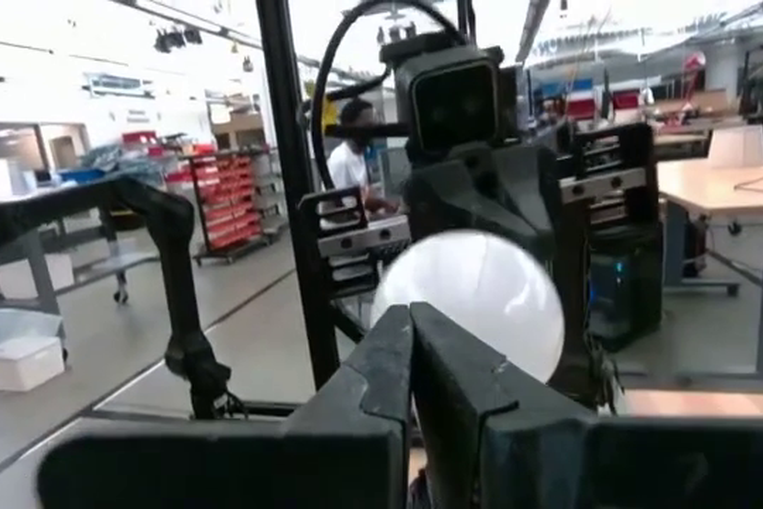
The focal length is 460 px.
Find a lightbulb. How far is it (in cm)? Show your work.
Position in the image: (466, 273)
Edge pixels: (390, 266), (562, 323)
Size in pixels = sqrt((562 - 390)**2 + (323 - 266)**2) = 181 px
Physical size ~ 4.8 cm
Distance = focal length * physical size / size in pixels = 460 * 4.8 / 181 = 12.2 cm
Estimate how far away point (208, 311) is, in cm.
333.3
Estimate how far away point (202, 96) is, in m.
5.015
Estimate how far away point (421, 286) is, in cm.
12.6
